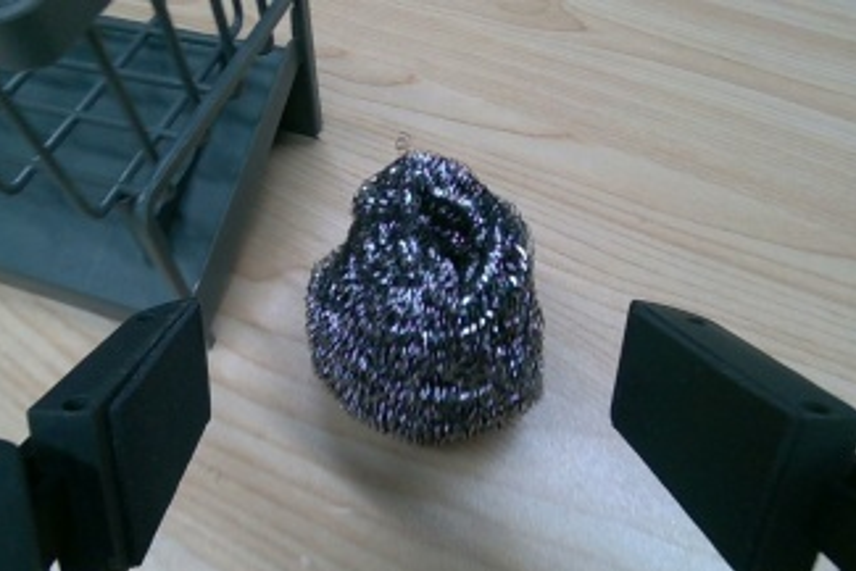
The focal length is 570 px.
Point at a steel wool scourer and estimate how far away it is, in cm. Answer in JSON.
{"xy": [428, 298], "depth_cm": 12.6}
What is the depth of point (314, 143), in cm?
21.3
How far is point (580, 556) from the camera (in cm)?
13.9
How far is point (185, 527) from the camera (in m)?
0.147
